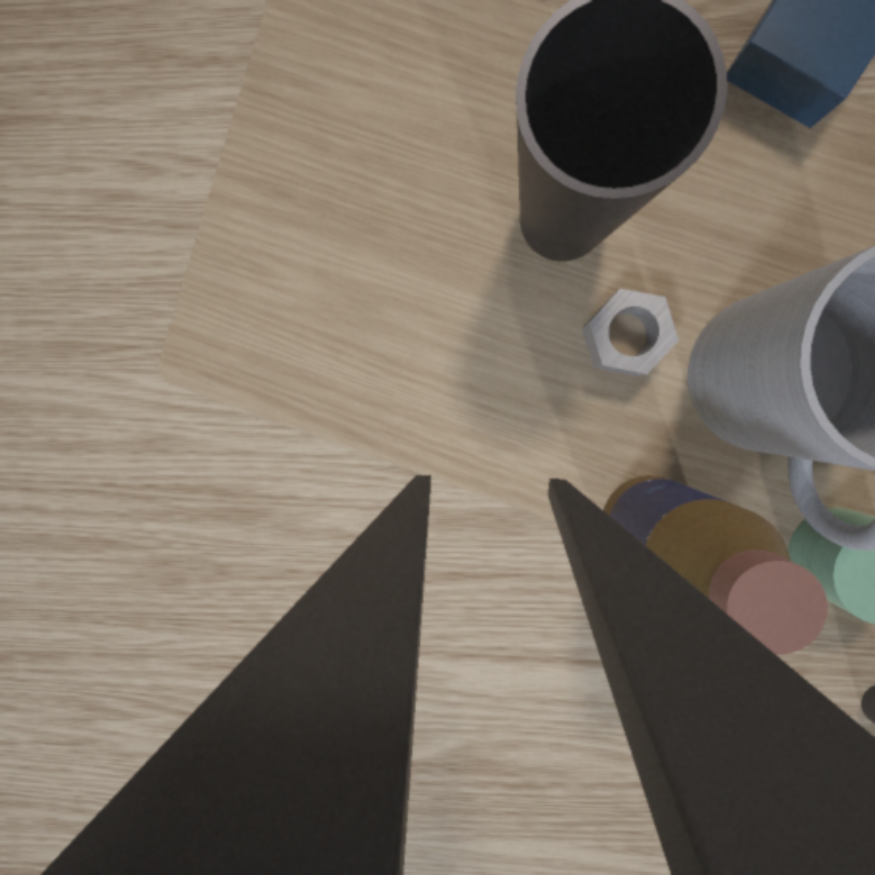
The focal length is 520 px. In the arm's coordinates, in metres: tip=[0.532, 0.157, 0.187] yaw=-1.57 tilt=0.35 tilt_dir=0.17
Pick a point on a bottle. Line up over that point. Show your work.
Bottle: pixel (725, 558)
Where the gripper would land: (483, 437)
Gap right in the picture ≈ 0.083 m
Gap up in the picture ≈ -0.033 m
Picture right, in the arm's axes = (cos(yaw), sin(yaw)) = (cos(-1.57), sin(-1.57)) = (0.001, -1.000)
Picture up, in the arm's axes = (-sin(yaw), cos(yaw)) = (1.000, 0.001)
Move = gap right * picture right + gap up * picture up = 0.083 * (0.001, -1.000) + (-0.033) * (1.000, 0.001) = (-0.033, -0.083) m
Goal = tip + move = (0.532, 0.157) + (-0.033, -0.083) = (0.499, 0.074) m
Distance to move = sqrt((-0.033)^2 + (-0.083)^2) = 0.089 m
Lined up to begin with (within 0.02 m)? 0.089 >= 0.02, so no
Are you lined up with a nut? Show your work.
Nut: pixel (652, 322)
Where the gripper would land: (483, 437)
Gap right in the picture ≈ 0.084 m
Gap up in the picture ≈ 0.062 m
Picture right, in the arm's axes = (cos(yaw), sin(yaw)) = (cos(-1.57), sin(-1.57)) = (0.001, -1.000)
Picture up, in the arm's axes = (-sin(yaw), cos(yaw)) = (1.000, 0.001)
Move = gap right * picture right + gap up * picture up = 0.084 * (0.001, -1.000) + 0.062 * (1.000, 0.001) = (0.062, -0.084) m
Goal = tip + move = (0.532, 0.157) + (0.062, -0.084) = (0.594, 0.073) m
Distance to move = sqrt(0.062^2 + (-0.084)^2) = 0.104 m
Lined up (within 0.02 m)? 0.104 >= 0.02, so no
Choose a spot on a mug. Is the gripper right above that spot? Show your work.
Mug: pixel (774, 383)
Where the gripper would land: (483, 437)
Gap right in the picture ≈ 0.109 m
Gap up in the picture ≈ 0.029 m
Picture right, in the arm's axes = (cos(yaw), sin(yaw)) = (cos(-1.57), sin(-1.57)) = (0.001, -1.000)
Picture up, in the arm's axes = (-sin(yaw), cos(yaw)) = (1.000, 0.001)
Move = gap right * picture right + gap up * picture up = 0.109 * (0.001, -1.000) + 0.029 * (1.000, 0.001) = (0.029, -0.109) m
Goal = tip + move = (0.532, 0.157) + (0.029, -0.109) = (0.561, 0.048) m
Distance to move = sqrt(0.029^2 + (-0.109)^2) = 0.113 m
Lined up (within 0.02 m)? 0.113 >= 0.02, so no
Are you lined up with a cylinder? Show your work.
Cylinder: pixel (838, 564)
Where the gripper would land: (483, 437)
Gap right in the picture ≈ 0.167 m
Gap up in the picture ≈ -0.052 m
Picture right, in the arm's axes = (cos(yaw), sin(yaw)) = (cos(-1.57), sin(-1.57)) = (0.001, -1.000)
Picture up, in the arm's axes = (-sin(yaw), cos(yaw)) = (1.000, 0.001)
Move = gap right * picture right + gap up * picture up = 0.167 * (0.001, -1.000) + (-0.052) * (1.000, 0.001) = (-0.052, -0.167) m
Goal = tip + move = (0.532, 0.157) + (-0.052, -0.167) = (0.480, -0.010) m
Distance to move = sqrt((-0.052)^2 + (-0.167)^2) = 0.175 m
Lined up (within 0.02 m)? 0.175 >= 0.02, so no
